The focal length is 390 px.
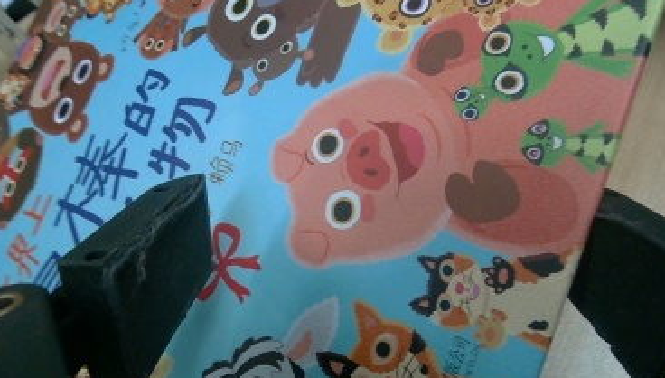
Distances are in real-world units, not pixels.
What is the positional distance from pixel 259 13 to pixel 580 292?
4.76 inches

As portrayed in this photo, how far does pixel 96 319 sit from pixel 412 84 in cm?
8.3

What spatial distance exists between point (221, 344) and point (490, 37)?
10.4 cm

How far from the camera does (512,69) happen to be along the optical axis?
0.090 meters

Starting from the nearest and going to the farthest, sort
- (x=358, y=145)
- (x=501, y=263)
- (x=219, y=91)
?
(x=501, y=263) < (x=358, y=145) < (x=219, y=91)

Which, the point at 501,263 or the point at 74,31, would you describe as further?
the point at 74,31

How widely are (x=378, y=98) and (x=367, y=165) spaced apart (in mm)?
18

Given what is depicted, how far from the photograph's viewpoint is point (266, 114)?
4.66 inches

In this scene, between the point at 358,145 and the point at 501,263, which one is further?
the point at 358,145

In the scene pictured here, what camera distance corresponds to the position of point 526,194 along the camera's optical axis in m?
0.083

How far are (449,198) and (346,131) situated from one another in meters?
0.033

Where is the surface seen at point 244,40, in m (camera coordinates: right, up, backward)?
(-0.029, 0.049, -0.130)

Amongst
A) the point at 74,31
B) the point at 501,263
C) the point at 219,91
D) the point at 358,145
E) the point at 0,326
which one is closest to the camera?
the point at 0,326

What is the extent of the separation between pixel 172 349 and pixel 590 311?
0.317 feet

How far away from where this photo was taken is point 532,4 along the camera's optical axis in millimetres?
91

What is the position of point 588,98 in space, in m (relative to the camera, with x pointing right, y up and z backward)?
(0.054, 0.019, -0.082)

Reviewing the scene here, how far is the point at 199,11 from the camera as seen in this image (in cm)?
14.4

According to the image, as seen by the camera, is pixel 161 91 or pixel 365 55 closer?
pixel 365 55

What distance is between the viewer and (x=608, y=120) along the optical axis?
79 millimetres

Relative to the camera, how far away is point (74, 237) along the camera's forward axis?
140 millimetres

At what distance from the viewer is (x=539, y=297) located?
0.075 m

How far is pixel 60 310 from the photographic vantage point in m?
0.061

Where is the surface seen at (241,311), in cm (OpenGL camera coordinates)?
(-2.4, -3.3, -10.5)
